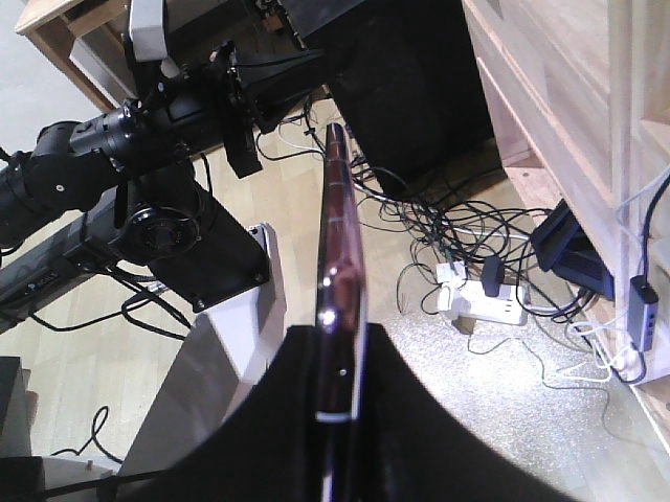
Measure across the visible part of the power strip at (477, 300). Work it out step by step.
Real span ≈ 19.2 cm
Edges: (438, 298), (519, 304)
Span in the image = sqrt((519 - 438)^2 + (304 - 298)^2) = 81 px
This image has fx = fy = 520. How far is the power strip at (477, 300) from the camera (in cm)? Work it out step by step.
Distance from the camera = focal length * real span / span in the image = 520 * 19.2 / 81 = 123.3 cm
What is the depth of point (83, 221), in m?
0.459
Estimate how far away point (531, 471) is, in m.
1.043
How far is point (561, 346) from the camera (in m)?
1.155
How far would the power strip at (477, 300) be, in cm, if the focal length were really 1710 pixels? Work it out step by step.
Distance from the camera = focal length * real span / span in the image = 1710 * 19.2 / 81 = 405.3 cm
